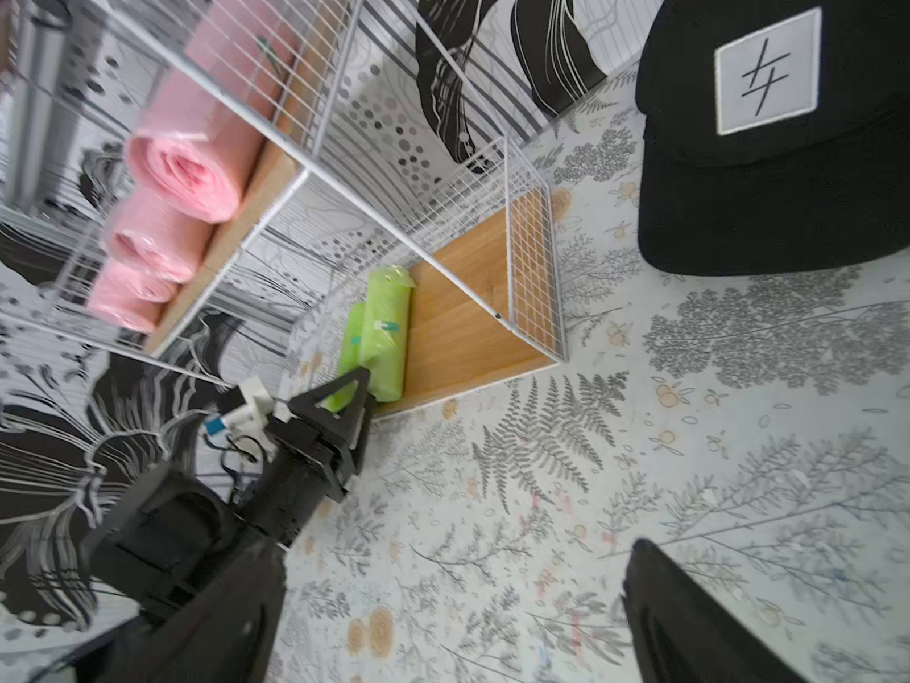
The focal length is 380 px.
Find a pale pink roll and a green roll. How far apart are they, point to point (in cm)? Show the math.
Pale pink roll: pixel (153, 238), depth ≈ 22.1 cm
Green roll: pixel (388, 280), depth ≈ 48.4 cm
Gap in the image plane ≈ 9.3 cm
Depth gap = 48.4 - 22.1 = 26.3 cm
Total distance = sqrt(gap in the image plane^2 + depth gap^2) = sqrt(9.3^2 + 26.3^2) = 27.9 cm
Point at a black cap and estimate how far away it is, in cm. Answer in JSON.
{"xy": [806, 105], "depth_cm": 22.8}
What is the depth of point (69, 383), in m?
0.563
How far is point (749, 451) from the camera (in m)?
0.229
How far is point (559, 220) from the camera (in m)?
0.392
